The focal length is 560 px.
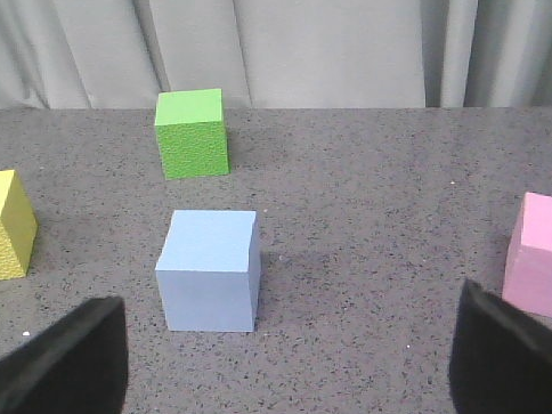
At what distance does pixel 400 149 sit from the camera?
0.560 meters

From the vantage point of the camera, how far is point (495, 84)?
0.628 metres

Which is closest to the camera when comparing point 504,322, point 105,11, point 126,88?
point 504,322

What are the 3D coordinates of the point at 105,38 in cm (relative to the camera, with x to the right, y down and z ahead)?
(-17.9, -17.7, 59.2)

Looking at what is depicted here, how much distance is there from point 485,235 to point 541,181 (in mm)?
100

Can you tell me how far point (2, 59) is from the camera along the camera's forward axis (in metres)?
0.623

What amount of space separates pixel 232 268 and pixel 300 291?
0.271 ft

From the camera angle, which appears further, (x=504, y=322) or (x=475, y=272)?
(x=475, y=272)

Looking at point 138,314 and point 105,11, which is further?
point 105,11

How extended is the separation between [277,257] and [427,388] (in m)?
0.154

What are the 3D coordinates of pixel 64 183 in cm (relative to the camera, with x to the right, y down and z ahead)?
(-20.2, -2.3, 54.1)

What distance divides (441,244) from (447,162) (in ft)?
0.397

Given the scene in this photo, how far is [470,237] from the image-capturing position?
456 mm

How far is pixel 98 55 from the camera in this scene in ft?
1.986

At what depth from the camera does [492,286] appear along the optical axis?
413 millimetres

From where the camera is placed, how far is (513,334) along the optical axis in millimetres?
88

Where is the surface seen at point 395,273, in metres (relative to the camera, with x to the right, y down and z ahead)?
(0.092, 0.051, 0.428)

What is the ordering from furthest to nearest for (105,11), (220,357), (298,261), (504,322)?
1. (105,11)
2. (298,261)
3. (220,357)
4. (504,322)

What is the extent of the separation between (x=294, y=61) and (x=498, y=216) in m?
0.274

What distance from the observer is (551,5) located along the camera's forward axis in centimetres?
57.9

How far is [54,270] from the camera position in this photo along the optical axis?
0.447 m

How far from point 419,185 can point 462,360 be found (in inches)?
16.71
